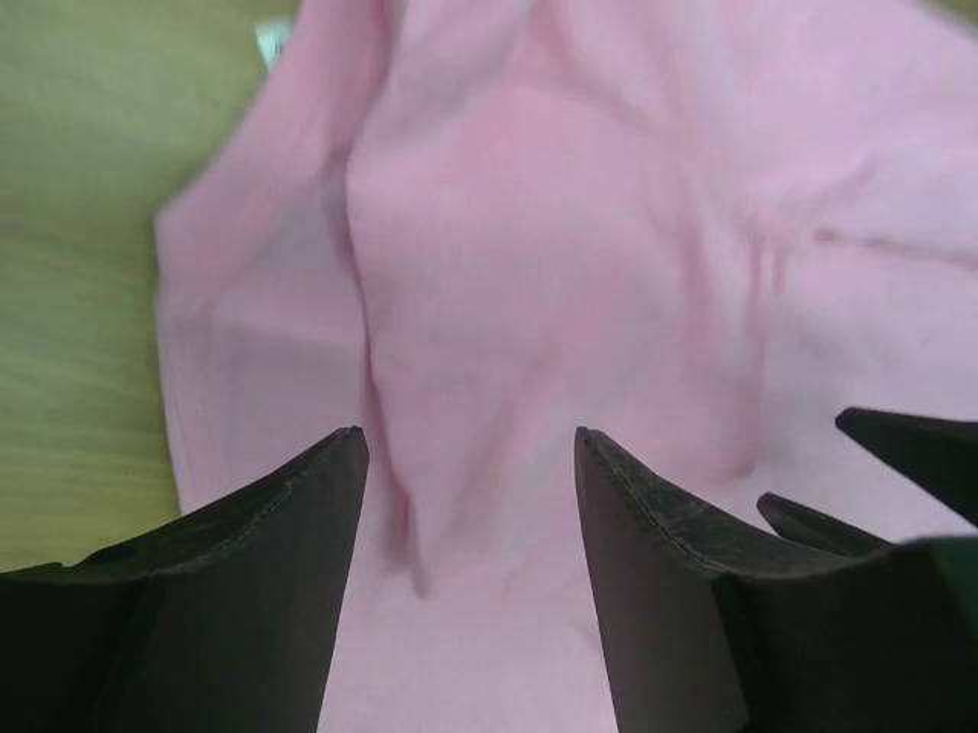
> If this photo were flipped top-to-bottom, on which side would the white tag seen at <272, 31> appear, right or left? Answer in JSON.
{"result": "left"}
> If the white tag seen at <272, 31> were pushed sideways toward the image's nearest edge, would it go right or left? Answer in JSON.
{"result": "left"}
